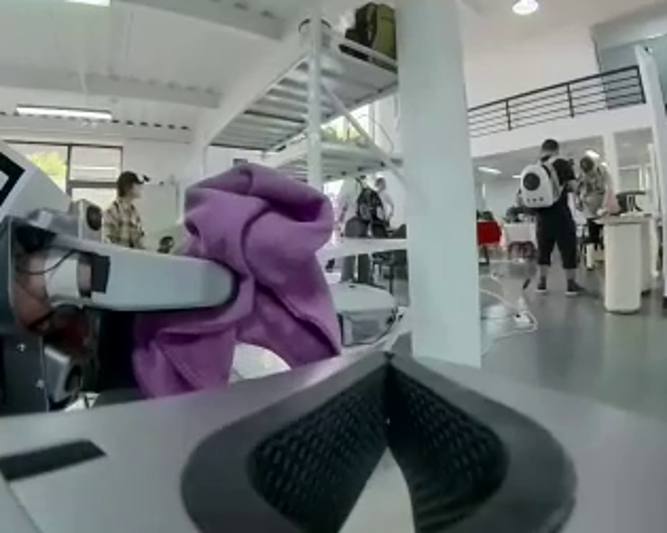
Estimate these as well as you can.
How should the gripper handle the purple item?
Pinch a layer of the soft fabric firmly and lift it slowly so it doesn't slip or snag.
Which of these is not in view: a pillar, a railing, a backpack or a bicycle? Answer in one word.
Bicycle
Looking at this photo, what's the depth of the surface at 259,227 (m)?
Roughly 0.20 meters.
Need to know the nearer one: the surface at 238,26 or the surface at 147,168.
The surface at 238,26.
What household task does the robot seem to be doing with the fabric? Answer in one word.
Folding
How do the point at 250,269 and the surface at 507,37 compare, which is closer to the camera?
The point at 250,269.
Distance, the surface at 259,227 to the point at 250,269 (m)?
Roughly 0.03 meters.
